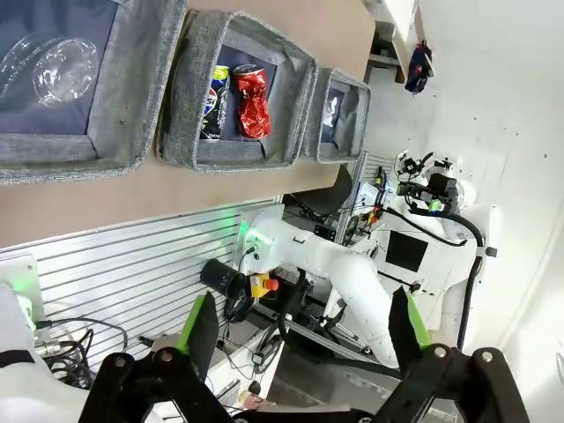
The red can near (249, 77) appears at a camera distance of 47.7 cm.
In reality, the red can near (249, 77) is 4.3 cm wide.
